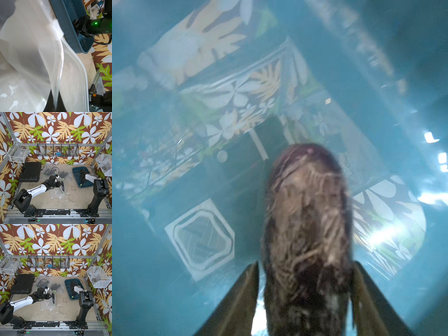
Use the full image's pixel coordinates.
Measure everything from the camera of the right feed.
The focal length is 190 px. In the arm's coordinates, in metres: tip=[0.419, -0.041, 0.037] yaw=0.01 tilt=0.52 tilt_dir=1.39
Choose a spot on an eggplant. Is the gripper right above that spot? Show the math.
Eggplant: at (305, 232)
Where the gripper would land: (303, 274)
Error right in the picture ≈ -0.002 m
Error up in the picture ≈ 0.025 m
Picture right, in the arm's axes = (cos(yaw), sin(yaw)) = (cos(0.01), sin(0.01)) = (1.000, 0.010)
Picture up, in the arm's axes = (-sin(yaw), cos(yaw)) = (-0.010, 1.000)
Move = error right * picture right + error up * picture up = -0.002 * (1.000, 0.010) + 0.025 * (-0.010, 1.000) = (-0.002, 0.025) m
Target = tip + move = (0.419, -0.041) + (-0.002, 0.025) = (0.417, -0.016) m
Distance to move = sqrt((-0.002)^2 + 0.025^2) = 0.025 m
Lined up (within 0.02 m)? 0.025 >= 0.02, so no
